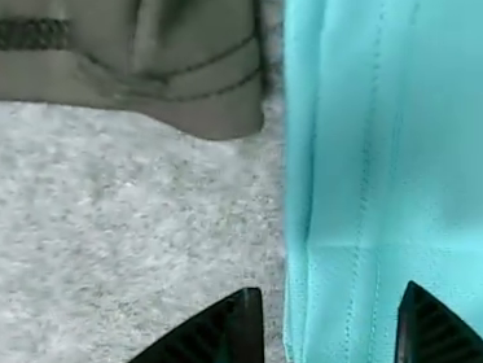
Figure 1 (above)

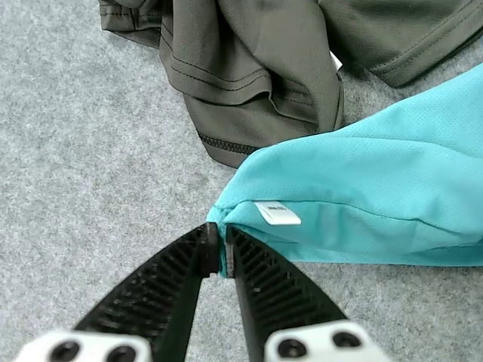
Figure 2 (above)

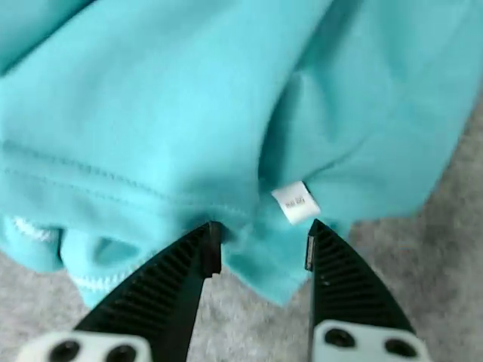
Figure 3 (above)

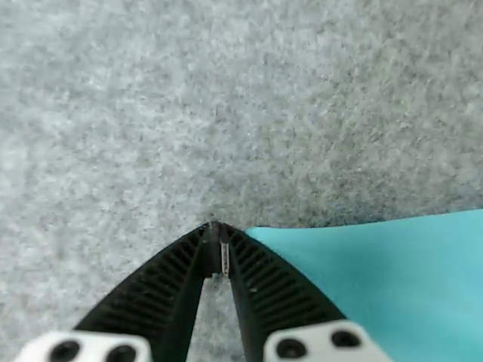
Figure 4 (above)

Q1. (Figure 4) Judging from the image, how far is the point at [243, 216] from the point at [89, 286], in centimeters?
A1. 6.3

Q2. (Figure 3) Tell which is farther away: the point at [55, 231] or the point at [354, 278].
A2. point at [55, 231]

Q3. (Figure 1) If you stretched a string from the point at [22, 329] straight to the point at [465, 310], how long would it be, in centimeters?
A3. 12.0

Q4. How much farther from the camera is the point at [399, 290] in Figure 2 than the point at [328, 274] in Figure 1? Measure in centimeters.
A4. 5.7

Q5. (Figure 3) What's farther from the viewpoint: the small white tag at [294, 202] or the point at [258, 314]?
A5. point at [258, 314]

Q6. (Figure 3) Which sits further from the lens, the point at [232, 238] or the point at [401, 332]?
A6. point at [232, 238]

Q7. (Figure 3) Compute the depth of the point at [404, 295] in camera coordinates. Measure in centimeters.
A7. 15.1

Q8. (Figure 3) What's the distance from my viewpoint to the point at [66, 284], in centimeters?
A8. 15.4

